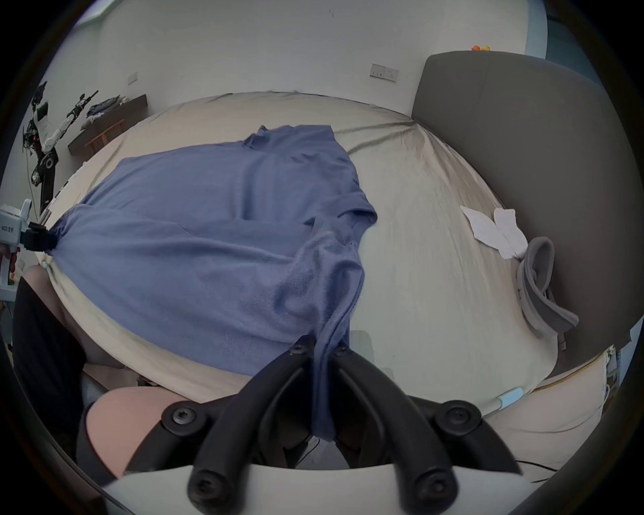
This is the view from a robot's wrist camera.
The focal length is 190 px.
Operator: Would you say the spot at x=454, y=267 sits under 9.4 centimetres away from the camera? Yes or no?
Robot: no
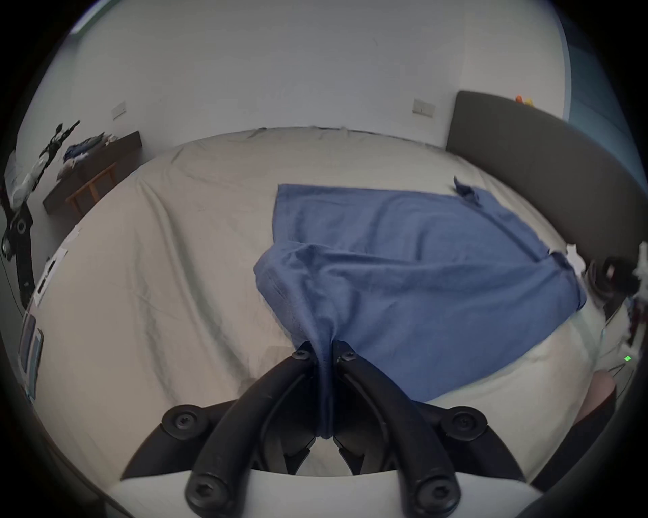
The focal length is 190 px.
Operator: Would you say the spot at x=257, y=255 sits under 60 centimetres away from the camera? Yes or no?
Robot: yes
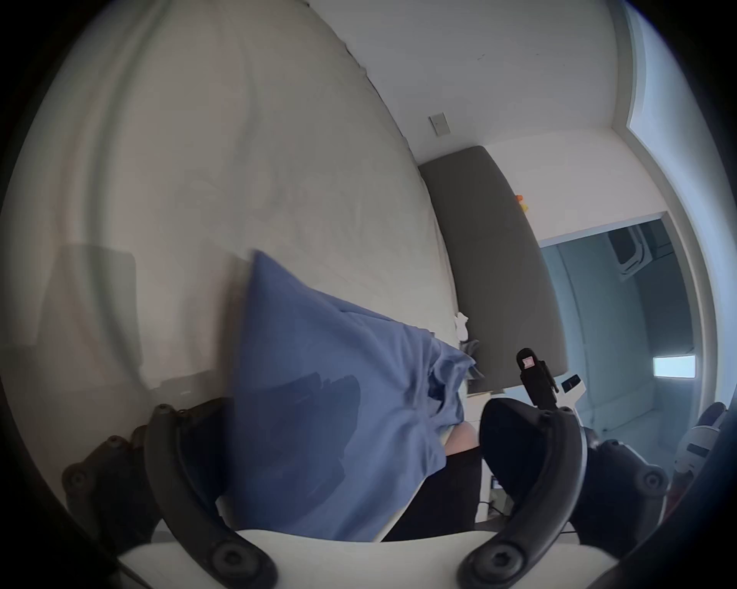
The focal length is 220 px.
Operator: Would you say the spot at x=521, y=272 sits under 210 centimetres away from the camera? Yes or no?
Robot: yes
